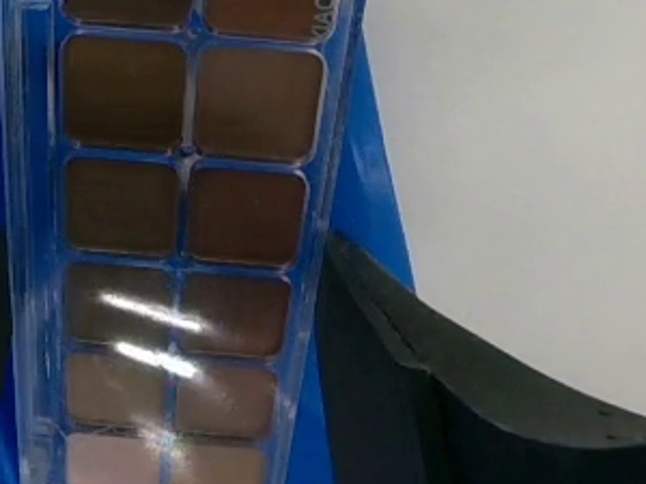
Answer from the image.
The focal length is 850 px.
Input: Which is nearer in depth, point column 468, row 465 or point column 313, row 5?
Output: Point column 468, row 465
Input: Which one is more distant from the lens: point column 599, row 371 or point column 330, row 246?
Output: Point column 599, row 371
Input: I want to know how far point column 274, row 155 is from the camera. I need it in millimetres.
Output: 131mm
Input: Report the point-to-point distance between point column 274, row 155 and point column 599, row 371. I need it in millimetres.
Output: 231mm
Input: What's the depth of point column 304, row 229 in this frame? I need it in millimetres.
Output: 138mm
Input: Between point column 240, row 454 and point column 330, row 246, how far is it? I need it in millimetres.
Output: 46mm
